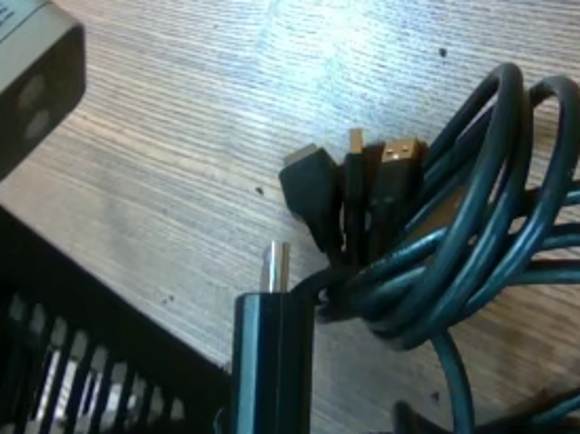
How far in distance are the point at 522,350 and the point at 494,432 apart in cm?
2.8

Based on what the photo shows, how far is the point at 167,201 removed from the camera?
309 mm

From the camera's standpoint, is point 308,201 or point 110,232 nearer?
point 308,201

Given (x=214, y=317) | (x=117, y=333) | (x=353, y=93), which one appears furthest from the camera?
(x=214, y=317)

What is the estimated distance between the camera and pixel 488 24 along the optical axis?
234mm

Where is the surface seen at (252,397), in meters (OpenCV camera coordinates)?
(-0.005, 0.024, 0.089)

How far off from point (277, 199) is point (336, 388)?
7.8cm

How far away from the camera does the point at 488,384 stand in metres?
0.23

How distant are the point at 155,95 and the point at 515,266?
208 mm

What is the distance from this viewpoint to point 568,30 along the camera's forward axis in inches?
8.68

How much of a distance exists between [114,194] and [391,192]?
0.520 feet

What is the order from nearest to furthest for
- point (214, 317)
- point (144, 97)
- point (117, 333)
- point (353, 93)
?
1. point (117, 333)
2. point (353, 93)
3. point (214, 317)
4. point (144, 97)

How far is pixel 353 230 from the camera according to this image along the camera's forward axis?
0.750ft

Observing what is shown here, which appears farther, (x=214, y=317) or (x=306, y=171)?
(x=214, y=317)

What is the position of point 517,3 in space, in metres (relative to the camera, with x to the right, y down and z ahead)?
(0.075, -0.071, 0.229)

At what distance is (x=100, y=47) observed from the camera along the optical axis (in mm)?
339

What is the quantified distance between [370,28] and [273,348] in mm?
193

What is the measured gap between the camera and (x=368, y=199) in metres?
0.23

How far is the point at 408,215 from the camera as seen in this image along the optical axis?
0.22 metres

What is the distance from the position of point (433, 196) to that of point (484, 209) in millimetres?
60

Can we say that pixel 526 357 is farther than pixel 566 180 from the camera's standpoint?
Yes

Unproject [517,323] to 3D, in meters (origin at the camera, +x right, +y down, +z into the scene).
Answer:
(0.074, 0.035, 0.225)

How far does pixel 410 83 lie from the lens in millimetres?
249
